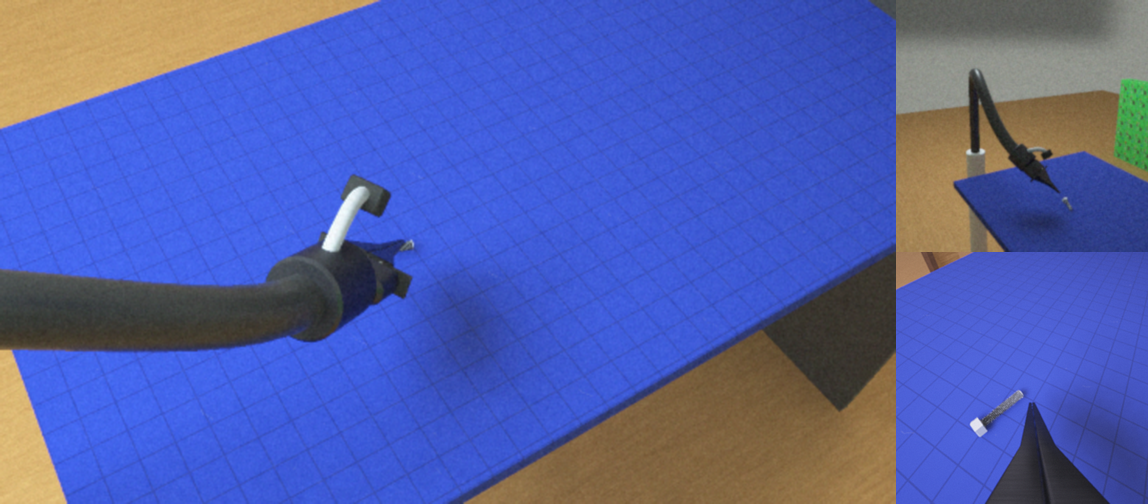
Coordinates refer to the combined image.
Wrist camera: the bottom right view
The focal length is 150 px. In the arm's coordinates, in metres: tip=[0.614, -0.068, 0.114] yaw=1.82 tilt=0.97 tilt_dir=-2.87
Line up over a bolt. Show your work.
Bolt: at (981, 424)
Going straight down, the gripper lands at: (1029, 425)
Gap right in the image ≈ -0.053 m
Gap up in the image ≈ -0.003 m
Image right, in the arm's axes = (cos(yaw), sin(yaw)) = (cos(1.82), sin(1.82)) = (-0.247, 0.969)
Image up, in the arm's axes = (-sin(yaw), cos(yaw)) = (-0.969, -0.247)
Move = gap right × image right + gap up × image up = -0.053 × (-0.247, 0.969) + (-0.003) × (-0.969, -0.247) = (0.016, -0.051) m
Goal = tip + move = (0.614, -0.068) + (0.016, -0.051) = (0.630, -0.119) m
Length of the move = √(0.016² + (-0.051)²) = 0.053 m
Lined up to begin with (within 0.02 m)? 0.053 ≥ 0.02, so no
